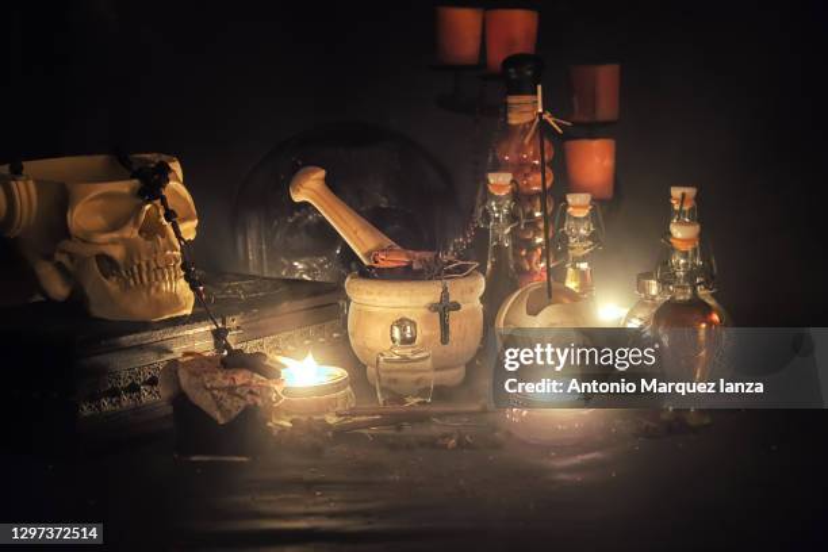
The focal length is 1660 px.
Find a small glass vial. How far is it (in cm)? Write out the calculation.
Position in the image: (499, 245)
Endpoints: (490, 326), (502, 173)
Size in pixels = sqrt((502 - 490)^2 + (326 - 173)^2) = 153 px
True size ≈ 12.8 cm
Depth = focal length * true size / size in pixels = 1660 * 12.8 / 153 = 138.9 cm
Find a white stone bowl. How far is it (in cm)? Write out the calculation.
Position in the image: (416, 307)
Endpoints: (348, 310), (482, 330)
Size in pixels = sqrt((482 - 348)^2 + (330 - 310)^2) = 135 px
True size ≈ 10.6 cm
Depth = focal length * true size / size in pixels = 1660 * 10.6 / 135 = 130.3 cm
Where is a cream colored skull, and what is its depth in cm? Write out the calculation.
Position in the image: (127, 250)
Endpoints: (96, 183), (160, 318)
Size in pixels = sqrt((160 - 96)^2 + (318 - 183)^2) = 149 px
True size ≈ 11.4 cm
Depth = focal length * true size / size in pixels = 1660 * 11.4 / 149 = 127.0 cm
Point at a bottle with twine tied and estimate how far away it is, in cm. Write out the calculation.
Position in the image: (526, 160)
Endpoints: (521, 54), (532, 279)
Size in pixels = sqrt((532 - 521)^2 + (279 - 54)^2) = 225 px
True size ≈ 18.9 cm
Depth = focal length * true size / size in pixels = 1660 * 18.9 / 225 = 139.4 cm
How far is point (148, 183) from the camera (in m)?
1.259
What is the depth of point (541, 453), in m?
1.185
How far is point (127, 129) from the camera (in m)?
1.506
